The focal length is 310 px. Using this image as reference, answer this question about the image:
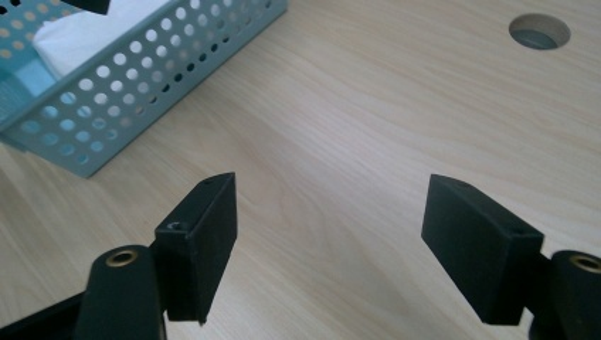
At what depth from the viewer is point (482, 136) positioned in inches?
9.45

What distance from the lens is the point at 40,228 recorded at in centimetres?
25.1

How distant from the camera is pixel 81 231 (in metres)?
0.245

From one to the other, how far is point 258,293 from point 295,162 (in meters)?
0.102

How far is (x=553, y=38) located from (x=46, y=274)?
1.542ft

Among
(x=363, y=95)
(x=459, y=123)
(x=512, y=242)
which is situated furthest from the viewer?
(x=363, y=95)

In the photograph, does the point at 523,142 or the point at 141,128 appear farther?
the point at 141,128

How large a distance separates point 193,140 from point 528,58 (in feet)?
0.999

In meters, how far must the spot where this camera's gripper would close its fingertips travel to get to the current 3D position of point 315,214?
0.118

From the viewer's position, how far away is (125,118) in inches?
10.20

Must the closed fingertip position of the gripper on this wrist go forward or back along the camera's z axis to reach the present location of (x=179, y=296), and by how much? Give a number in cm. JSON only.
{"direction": "back", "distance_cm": 4.2}

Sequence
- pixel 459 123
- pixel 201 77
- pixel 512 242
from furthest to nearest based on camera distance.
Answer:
1. pixel 201 77
2. pixel 459 123
3. pixel 512 242

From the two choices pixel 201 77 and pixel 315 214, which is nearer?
pixel 315 214

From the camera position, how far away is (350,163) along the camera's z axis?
0.799ft

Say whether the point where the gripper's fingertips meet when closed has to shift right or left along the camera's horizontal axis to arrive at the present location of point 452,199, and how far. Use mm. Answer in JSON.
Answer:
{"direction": "right", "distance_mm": 33}

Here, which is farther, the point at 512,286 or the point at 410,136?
the point at 410,136

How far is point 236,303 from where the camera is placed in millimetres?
205

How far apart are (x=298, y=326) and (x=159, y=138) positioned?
0.653 ft

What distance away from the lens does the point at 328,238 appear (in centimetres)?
21.8

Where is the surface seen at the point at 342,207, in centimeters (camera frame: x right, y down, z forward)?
(3.1, 2.8, 22.8)

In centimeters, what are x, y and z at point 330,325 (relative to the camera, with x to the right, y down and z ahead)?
(1.9, 9.8, 19.3)

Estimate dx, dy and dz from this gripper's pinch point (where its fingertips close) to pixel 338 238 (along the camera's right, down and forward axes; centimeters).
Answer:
(1.8, 4.2, 10.5)

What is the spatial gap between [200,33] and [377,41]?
0.548 ft

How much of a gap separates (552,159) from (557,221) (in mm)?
49

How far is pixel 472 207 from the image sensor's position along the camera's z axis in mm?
76

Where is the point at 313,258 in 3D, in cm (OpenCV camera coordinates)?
(1.0, 6.1, 21.3)

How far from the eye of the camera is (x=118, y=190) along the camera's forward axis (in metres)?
0.259
